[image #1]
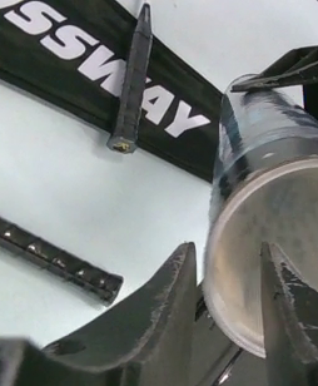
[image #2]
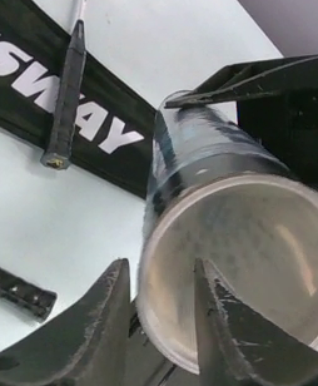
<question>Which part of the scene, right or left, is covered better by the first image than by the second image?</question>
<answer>left</answer>
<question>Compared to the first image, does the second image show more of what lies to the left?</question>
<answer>no</answer>
